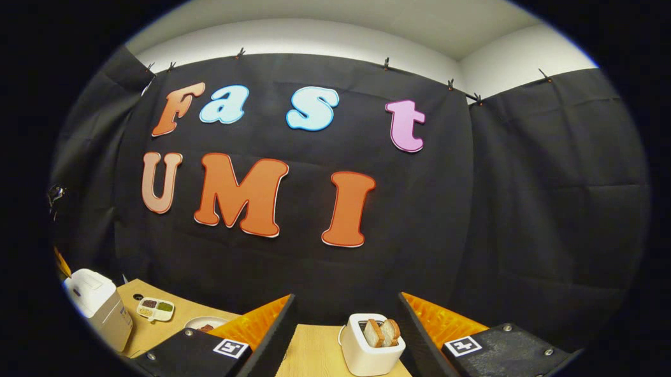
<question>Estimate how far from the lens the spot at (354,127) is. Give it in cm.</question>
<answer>81.2 cm from the camera.</answer>
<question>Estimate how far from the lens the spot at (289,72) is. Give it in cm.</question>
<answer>80.2 cm from the camera.</answer>
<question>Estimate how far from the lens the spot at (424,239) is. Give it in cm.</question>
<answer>80.0 cm from the camera.</answer>
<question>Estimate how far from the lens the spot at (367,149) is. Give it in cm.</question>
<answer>80.9 cm from the camera.</answer>
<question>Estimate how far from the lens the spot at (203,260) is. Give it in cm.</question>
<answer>69.9 cm from the camera.</answer>
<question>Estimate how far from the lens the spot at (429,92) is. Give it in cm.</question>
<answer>93.0 cm from the camera.</answer>
